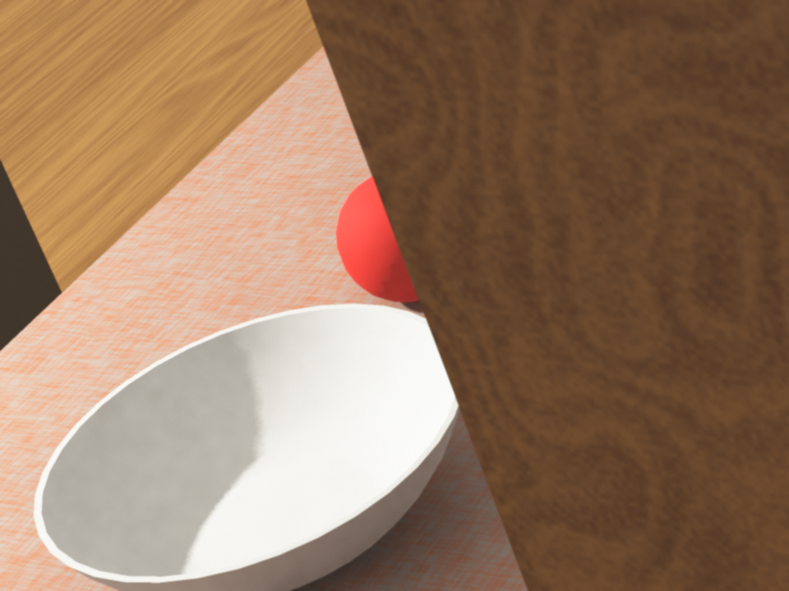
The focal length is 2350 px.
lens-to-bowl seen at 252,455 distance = 986 millimeters
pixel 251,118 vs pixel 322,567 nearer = Pixel 322,567
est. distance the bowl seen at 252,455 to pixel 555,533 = 439 millimeters
